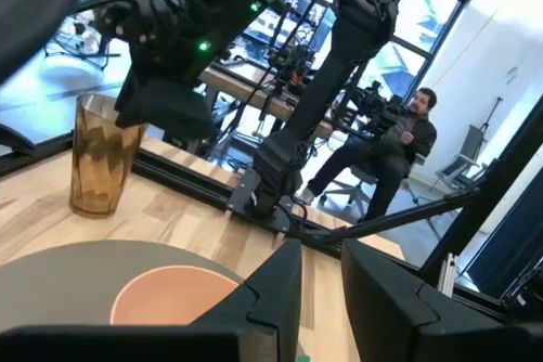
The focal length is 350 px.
**how much to nudge the hand left or right for the bowl @ (177,296)
In mm, please.**
136 mm to the left

**What forward advance puts the fingertips level with the bowl @ (177,296), in mm?**
224 mm

**Per the end effector's camera, does it need to go up or down to point at the bowl @ (177,296)?**
down

